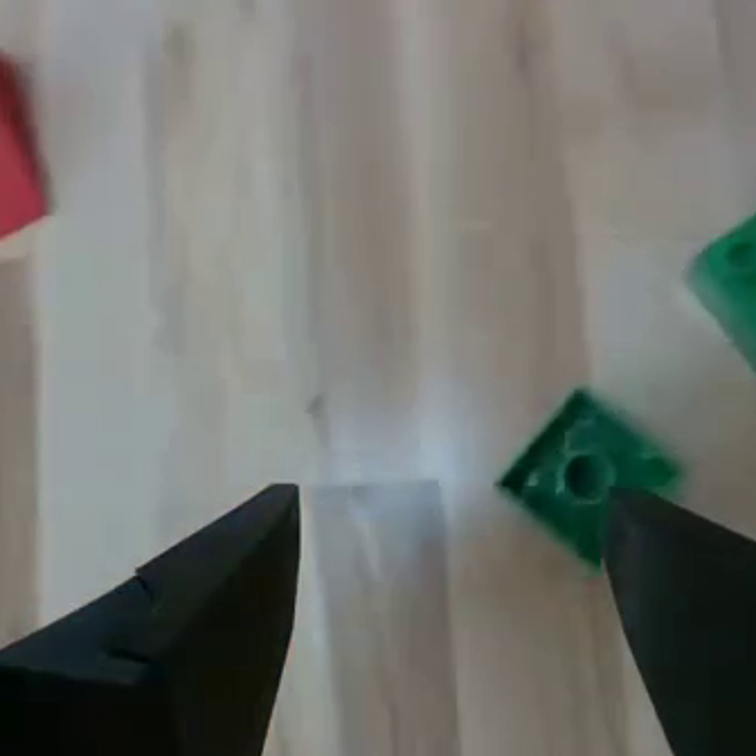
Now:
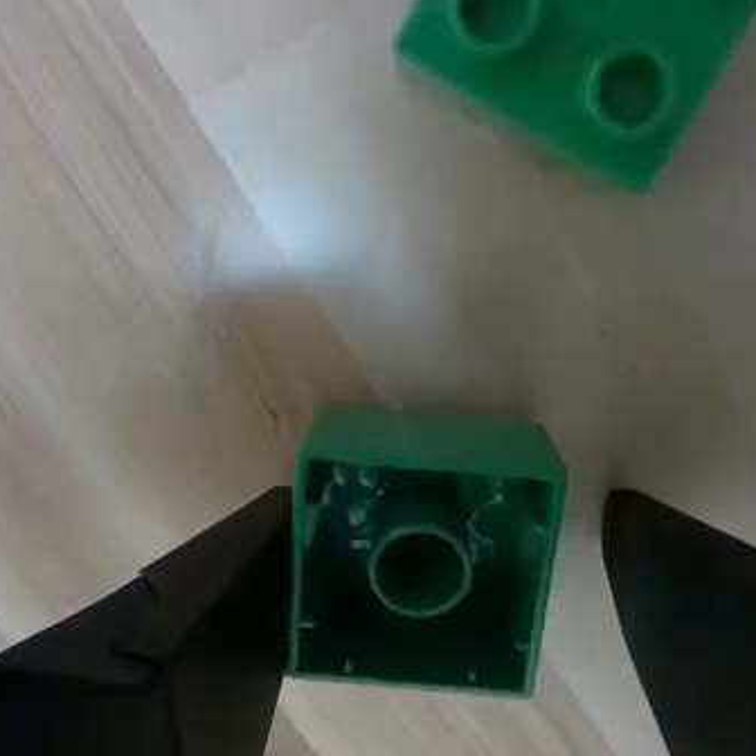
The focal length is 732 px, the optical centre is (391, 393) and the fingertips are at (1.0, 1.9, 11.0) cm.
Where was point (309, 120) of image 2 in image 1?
[632, 276]
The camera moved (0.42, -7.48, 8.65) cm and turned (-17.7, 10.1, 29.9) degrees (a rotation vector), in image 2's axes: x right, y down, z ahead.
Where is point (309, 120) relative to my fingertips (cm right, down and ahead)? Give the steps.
Same point in image 1: (632, 276)
Lens distortion: small
Corrected for the turn = (632, 276) rotated by (17.7, -10.1, -29.9) degrees = (362, -43)
Parallax in y = -43 - 120 = -163 px
Pixels from centre = -43 - 393 = -436 px
Depth = (focal length × move down - pixels from centre × move ahead) / parallax = (732 × (-7.48) - (-436) × 8.65) / (-163) = (-5475.36 - (-3771.4)) / (-163) = -1703.96 / (-163) = 10.5 cm
Right of the camera = (x - centre x) × depth / focal length = (309 - 391) × 10.5 / 732 = -1.2 cm
Down from the camera = (y - centre y) × depth / focal length = (120 - 393) × 10.5 / 732 = -3.9 cm
Offset = (right, down, depth) - fingertips = (-1.2, -3.9, 10.5) - (1.0, 1.9, 11.0) = (-2.2, -5.8, -0.5) cm
If I closed now, would that point be between the fingertips? no
